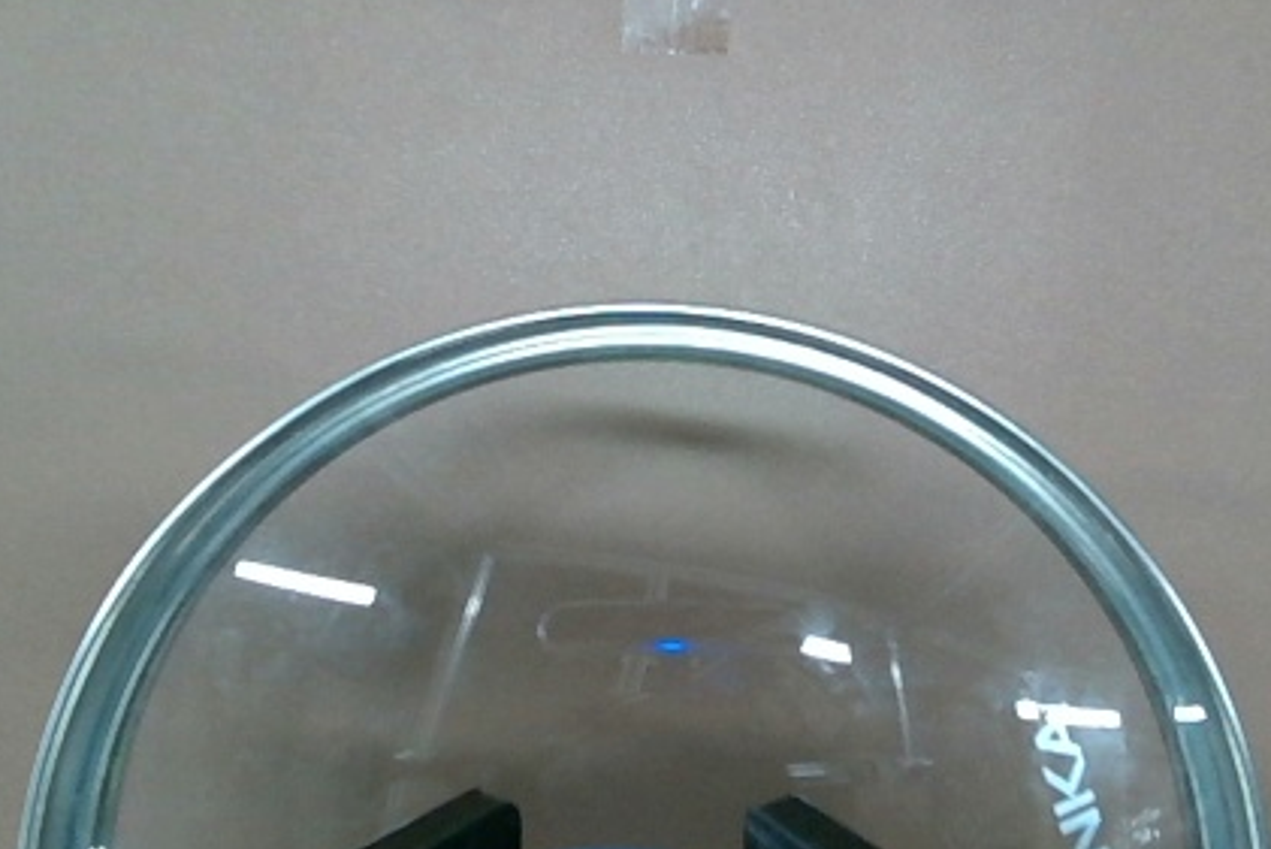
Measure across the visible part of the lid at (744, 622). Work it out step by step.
Actual size ≈ 16.3 cm
Endpoints: (96, 619), (1192, 625)
Size in the image = √((1192 - 96)² + (625 - 619)²) = 1096 px
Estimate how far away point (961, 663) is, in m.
0.258
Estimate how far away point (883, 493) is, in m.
0.260
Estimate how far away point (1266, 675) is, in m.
0.262
